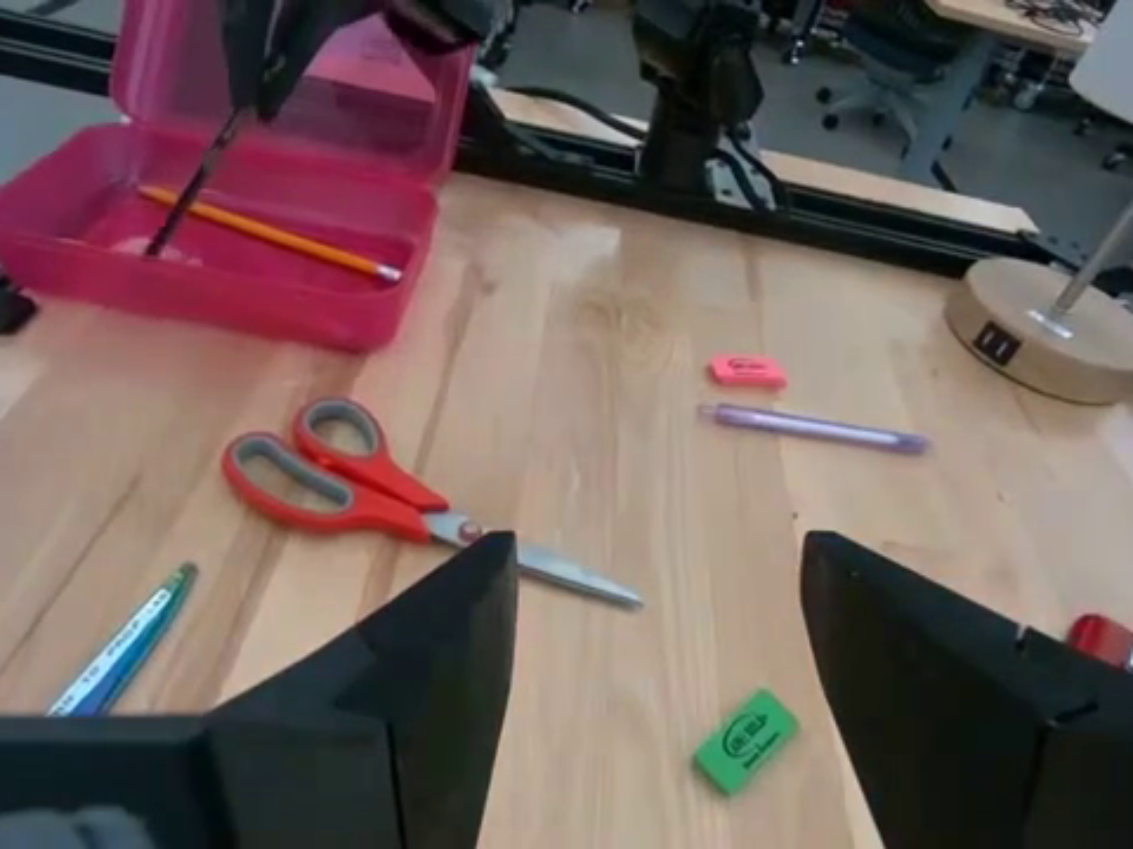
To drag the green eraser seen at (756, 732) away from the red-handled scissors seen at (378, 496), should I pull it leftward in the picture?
no
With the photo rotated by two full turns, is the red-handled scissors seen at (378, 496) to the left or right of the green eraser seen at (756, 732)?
left
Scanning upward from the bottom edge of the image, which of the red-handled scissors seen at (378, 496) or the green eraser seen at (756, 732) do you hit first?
the green eraser
